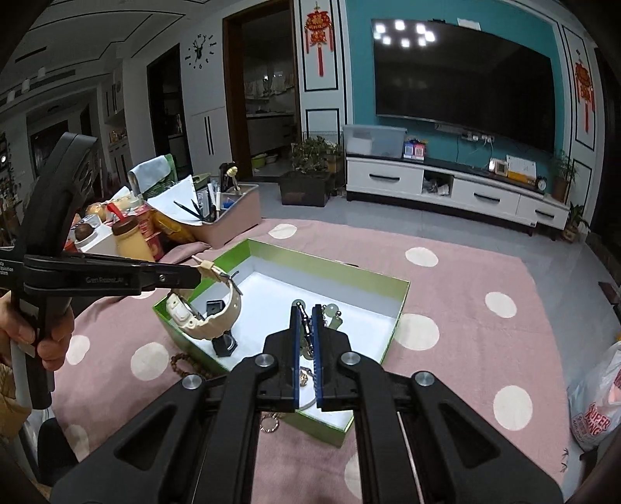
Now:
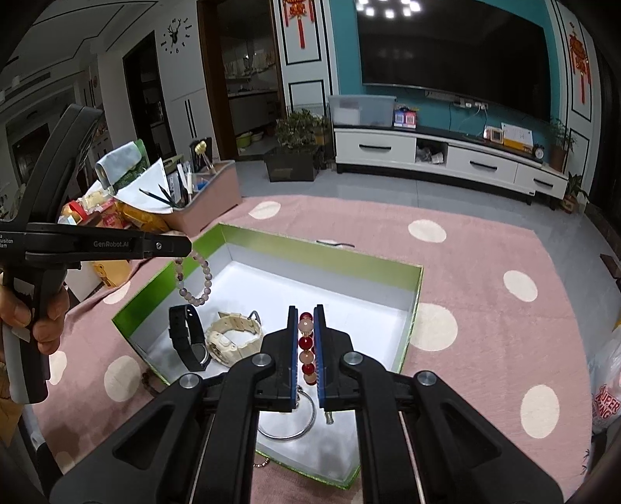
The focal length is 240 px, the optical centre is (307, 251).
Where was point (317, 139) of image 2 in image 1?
[330, 166]
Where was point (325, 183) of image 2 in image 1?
[335, 210]
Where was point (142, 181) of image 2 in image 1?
[172, 193]
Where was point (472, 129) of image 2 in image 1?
[478, 161]
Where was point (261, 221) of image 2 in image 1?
[280, 240]
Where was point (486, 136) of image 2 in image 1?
[491, 168]
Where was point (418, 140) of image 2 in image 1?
[425, 172]
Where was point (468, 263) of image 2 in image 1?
[454, 284]
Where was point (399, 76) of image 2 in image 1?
[411, 109]
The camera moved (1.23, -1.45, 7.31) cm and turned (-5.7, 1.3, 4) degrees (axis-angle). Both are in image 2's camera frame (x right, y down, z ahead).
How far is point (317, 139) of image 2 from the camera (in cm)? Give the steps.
Match in image 1: (330, 166)
Lens distortion: too large to triangulate
Depth ≈ 180.5 cm
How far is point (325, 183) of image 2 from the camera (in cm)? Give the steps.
Match in image 1: (335, 210)
Lens distortion: small
With the camera's turn undone = (335, 210) rotated by (5.7, -1.3, -4) degrees = (326, 183)
Shift in x = 326 - 325 = 1 px, too small to triangulate
Depth ≈ 169.3 cm
